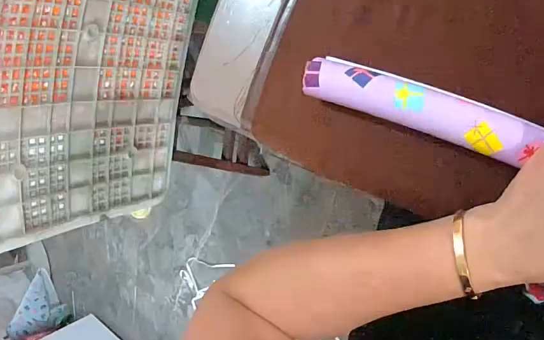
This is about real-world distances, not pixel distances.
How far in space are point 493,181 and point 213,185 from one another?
119.2 centimetres

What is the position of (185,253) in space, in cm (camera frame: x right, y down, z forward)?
(-35.4, 32.1, 151.0)

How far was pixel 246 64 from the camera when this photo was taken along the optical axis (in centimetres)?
34.2

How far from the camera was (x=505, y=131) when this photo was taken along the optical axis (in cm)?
21.2

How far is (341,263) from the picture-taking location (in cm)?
25.6

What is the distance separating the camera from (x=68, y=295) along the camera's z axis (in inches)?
87.87

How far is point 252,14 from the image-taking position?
0.34 meters

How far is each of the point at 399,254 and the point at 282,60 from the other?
0.19 metres

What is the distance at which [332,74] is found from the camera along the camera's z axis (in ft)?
0.90

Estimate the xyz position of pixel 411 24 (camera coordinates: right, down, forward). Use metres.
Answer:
(0.098, -0.111, 0.263)

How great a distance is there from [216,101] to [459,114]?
0.22 m

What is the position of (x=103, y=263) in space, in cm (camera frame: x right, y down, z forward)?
(-94.1, 47.2, 194.4)

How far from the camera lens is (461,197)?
25.5 cm

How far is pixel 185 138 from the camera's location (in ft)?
4.66

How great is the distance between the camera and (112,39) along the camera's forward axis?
1.941ft

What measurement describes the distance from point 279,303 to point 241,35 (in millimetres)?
231
